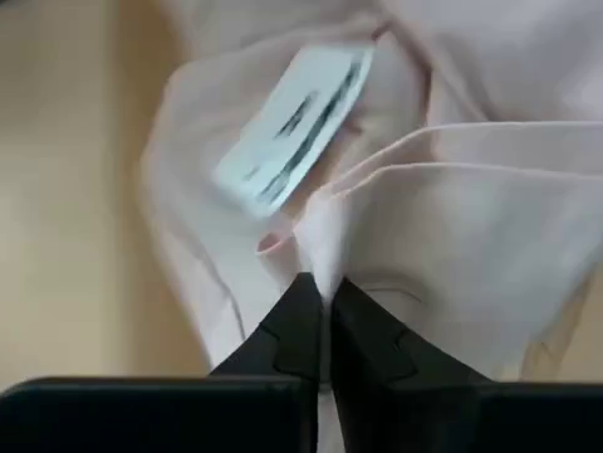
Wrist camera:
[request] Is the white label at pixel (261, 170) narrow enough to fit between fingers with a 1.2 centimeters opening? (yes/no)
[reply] no
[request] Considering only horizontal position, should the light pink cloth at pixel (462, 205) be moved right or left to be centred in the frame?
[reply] left
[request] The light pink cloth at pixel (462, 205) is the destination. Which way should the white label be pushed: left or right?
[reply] right
